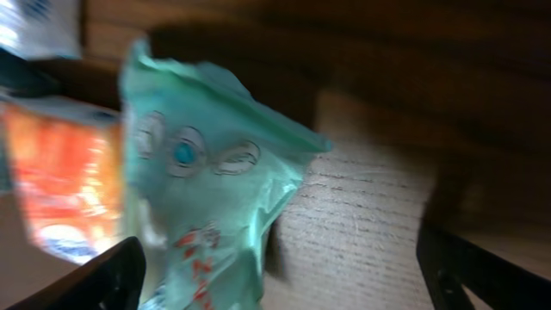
> Need the closer of the spot at pixel (338, 25) and the spot at pixel (16, 213) to the camera.
The closer one is the spot at pixel (338, 25).
> How far from the camera would you say the spot at pixel (413, 159) is?
Roughly 9.1 centimetres.
> How far back from the lens is the spot at pixel (83, 20)?
It's about 11.4 centimetres away.
> How far are the spot at pixel (109, 101) and the spot at pixel (338, 25) from each other?
That's roughly 10.3 centimetres.
